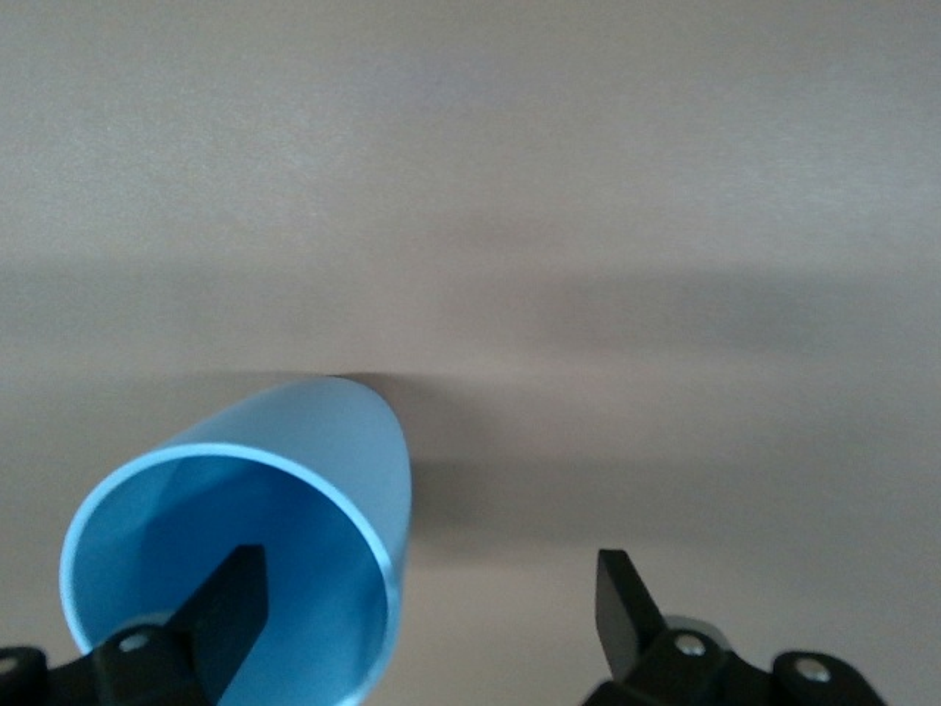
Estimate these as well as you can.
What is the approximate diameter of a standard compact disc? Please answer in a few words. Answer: About 12 centimetres
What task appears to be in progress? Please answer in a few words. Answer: Grasping a blue cup
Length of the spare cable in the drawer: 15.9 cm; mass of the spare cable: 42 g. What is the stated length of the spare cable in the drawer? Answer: The stated length of the spare cable in the drawer is 15.9 cm.
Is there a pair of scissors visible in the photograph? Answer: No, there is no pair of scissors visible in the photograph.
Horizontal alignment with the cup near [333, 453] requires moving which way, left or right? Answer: Left.
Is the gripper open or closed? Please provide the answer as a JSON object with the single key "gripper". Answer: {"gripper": "open"}
